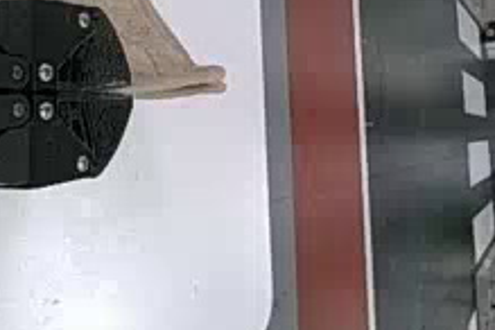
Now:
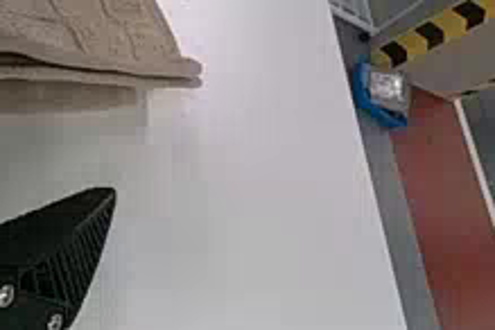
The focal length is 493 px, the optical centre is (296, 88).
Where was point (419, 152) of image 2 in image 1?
[307, 0]
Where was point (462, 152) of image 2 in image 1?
[346, 9]
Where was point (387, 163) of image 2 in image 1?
[276, 3]
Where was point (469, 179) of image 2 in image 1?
[345, 34]
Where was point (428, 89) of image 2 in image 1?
out of view
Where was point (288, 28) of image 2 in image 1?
out of view
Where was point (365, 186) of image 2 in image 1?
out of view
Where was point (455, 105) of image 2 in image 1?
out of view
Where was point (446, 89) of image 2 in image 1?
out of view
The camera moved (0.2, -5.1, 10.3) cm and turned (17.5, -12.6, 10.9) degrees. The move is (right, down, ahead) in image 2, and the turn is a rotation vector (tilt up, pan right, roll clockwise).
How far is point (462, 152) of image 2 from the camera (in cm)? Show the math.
In image 1: (346, 9)
Lens distortion: small
Without the rotation = (346, 9) rotated by (-17.5, 12.6, -10.9) degrees = (457, 141)
Shift in y = 141 − 152 = -11 px
Pixels from centre = 141 − 88 = 53 px
Depth = (focal length × move down − pixels from centre × move ahead) ÷ shift = (493 × (-5.1) − 53 × 10.3) ÷ (-11) = (-2514.3 − 545.9) ÷ (-11) = -3060.2 ÷ (-11) = 278.2 cm
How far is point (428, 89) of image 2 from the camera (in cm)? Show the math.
In image 1: out of view, so can't triangulate
Depth by eye ≈ 261.9 cm
